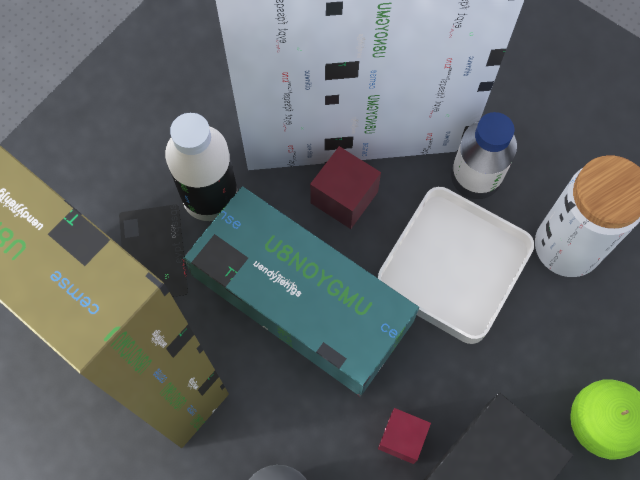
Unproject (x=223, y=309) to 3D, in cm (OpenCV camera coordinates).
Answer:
(-8.4, 6.0, 75.4)

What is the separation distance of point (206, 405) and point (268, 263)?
0.12 metres

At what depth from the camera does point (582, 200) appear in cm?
64.5

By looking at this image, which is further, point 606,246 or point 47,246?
point 606,246

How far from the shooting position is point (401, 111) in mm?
718

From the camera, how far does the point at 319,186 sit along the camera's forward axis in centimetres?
74.5

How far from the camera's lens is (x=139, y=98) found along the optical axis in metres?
0.82

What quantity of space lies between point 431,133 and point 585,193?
16.4 centimetres

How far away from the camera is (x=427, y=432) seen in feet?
2.26

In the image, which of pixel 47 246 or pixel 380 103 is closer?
pixel 47 246

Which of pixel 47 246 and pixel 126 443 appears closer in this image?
pixel 47 246

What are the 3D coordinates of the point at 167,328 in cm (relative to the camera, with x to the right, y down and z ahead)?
(-8.4, 4.9, 47.7)

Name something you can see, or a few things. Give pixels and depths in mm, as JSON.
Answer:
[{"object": "block", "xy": [344, 187], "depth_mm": 745}, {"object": "card", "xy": [157, 244], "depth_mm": 773}]

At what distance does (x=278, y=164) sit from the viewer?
792 millimetres

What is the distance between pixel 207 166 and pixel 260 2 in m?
0.17

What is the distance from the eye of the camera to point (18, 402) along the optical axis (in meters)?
0.73

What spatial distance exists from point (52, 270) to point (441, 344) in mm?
400

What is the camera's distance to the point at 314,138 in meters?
0.75
